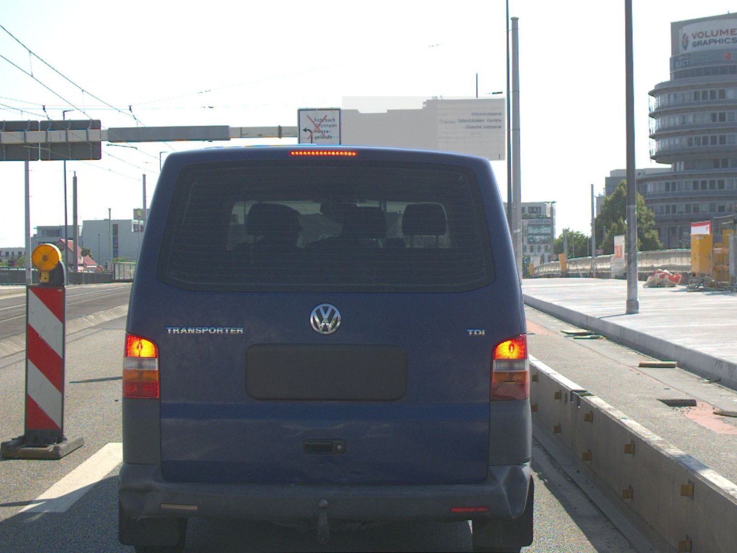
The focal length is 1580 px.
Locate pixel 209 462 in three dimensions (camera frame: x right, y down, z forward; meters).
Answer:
(-0.67, 0.78, 6.71)

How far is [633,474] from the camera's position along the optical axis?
8758mm

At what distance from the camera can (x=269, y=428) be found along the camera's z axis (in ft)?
21.5

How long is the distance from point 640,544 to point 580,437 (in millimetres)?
2810

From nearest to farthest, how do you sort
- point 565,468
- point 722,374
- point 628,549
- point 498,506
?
point 498,506 < point 628,549 < point 565,468 < point 722,374

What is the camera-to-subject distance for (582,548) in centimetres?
801

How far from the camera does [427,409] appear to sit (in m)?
6.70

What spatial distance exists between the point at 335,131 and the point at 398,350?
238 ft

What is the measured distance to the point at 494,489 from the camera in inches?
265

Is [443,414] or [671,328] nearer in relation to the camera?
[443,414]

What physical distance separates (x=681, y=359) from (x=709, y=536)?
15373mm

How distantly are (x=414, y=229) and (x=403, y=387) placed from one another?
2.21ft

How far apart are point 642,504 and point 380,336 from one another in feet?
7.55

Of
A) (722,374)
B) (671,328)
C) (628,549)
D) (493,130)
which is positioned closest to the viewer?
(628,549)

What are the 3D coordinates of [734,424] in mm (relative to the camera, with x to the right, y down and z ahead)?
(3338, 1342, 14384)

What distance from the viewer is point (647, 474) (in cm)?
830

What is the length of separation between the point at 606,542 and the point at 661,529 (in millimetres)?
414

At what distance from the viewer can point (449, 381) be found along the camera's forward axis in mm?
6719

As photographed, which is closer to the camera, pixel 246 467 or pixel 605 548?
pixel 246 467

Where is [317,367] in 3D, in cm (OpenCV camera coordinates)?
(-22, 38, 665)

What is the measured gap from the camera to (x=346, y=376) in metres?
6.74

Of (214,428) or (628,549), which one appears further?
(628,549)

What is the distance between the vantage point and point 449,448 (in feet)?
22.0
